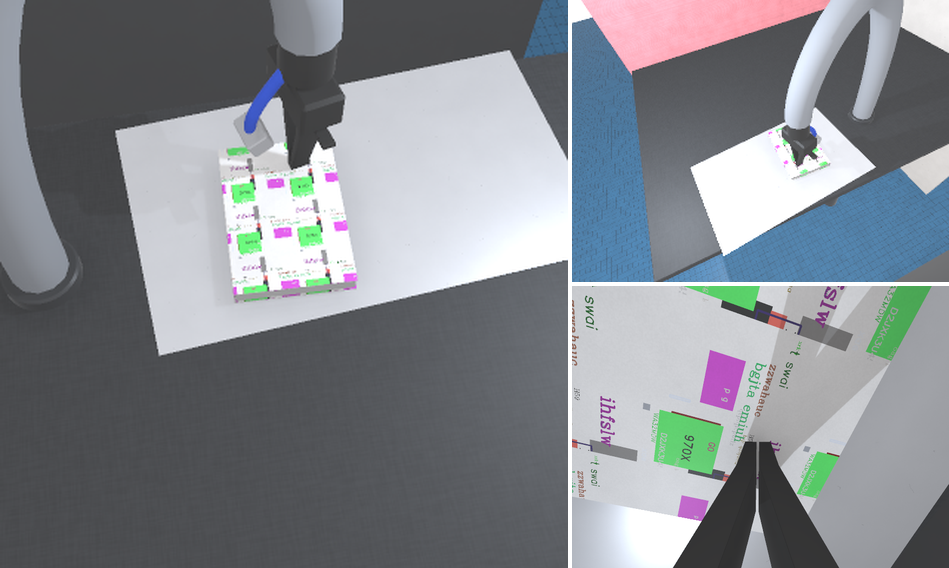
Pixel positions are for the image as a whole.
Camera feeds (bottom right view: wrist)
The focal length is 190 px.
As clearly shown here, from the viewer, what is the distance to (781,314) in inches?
2.65

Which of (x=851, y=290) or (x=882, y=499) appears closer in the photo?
(x=851, y=290)

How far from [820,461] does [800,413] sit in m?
0.026

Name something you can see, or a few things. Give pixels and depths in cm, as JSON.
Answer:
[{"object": "book", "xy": [717, 382], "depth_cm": 7.5}]

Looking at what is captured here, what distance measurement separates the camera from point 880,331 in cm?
7.1

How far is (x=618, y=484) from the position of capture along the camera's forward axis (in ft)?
0.302

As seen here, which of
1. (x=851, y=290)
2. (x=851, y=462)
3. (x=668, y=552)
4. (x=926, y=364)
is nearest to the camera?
(x=851, y=290)

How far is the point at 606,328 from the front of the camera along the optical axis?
0.219ft

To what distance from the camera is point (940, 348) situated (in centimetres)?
9.3

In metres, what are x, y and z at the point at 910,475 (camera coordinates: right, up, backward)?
(0.094, -0.030, -0.121)

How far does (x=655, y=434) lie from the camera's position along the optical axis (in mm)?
83

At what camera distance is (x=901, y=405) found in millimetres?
103

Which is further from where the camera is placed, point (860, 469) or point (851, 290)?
point (860, 469)

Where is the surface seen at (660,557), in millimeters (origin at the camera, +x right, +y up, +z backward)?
(-74, -97, -142)

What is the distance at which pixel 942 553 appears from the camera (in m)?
0.389

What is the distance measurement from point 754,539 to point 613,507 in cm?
9.5

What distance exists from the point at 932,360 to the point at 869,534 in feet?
0.391
